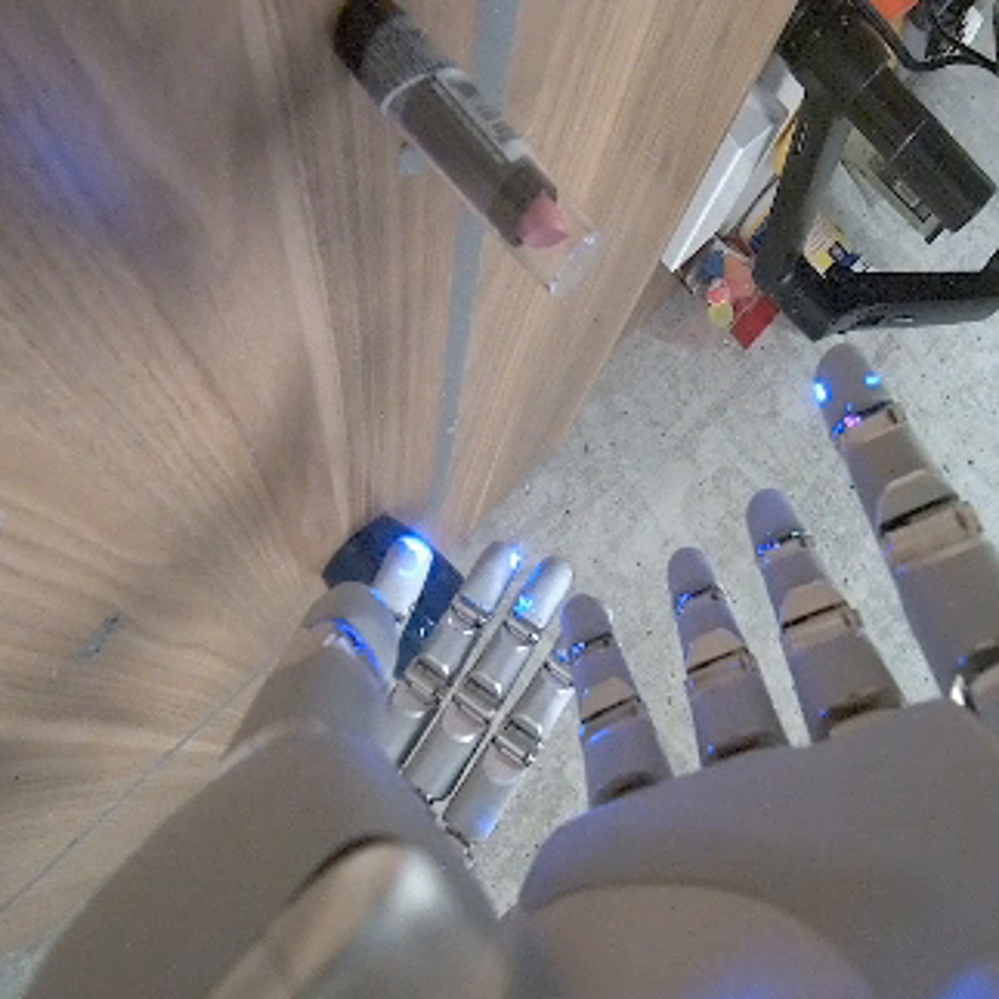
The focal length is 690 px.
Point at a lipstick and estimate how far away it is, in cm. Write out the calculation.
Position in the image: (465, 137)
Edges: (434, 166), (500, 105)
Apparent size = √((500 − 434)² + (166 − 105)²) = 90 px
True size ≈ 2.1 cm
Distance = focal length × true size / apparent size = 690 × 2.1 / 90 = 16.1 cm
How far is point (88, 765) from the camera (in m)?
0.378
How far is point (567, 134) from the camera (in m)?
0.274
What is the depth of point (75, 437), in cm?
18.9
